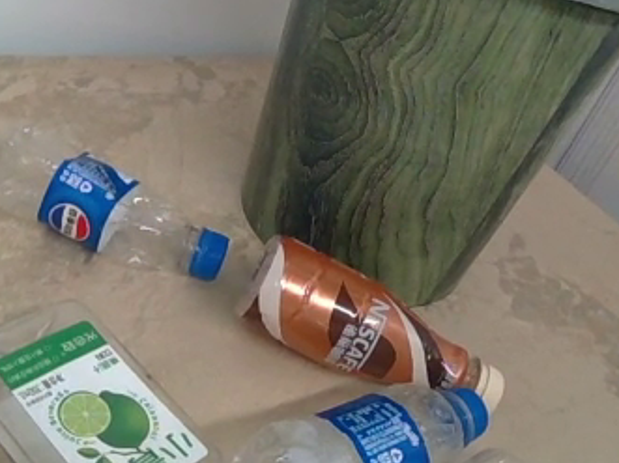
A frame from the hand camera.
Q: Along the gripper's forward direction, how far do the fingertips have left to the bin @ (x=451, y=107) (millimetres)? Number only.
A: 305
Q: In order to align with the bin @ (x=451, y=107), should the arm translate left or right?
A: right
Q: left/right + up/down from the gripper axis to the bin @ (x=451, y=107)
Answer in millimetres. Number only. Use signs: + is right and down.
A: [82, 70]
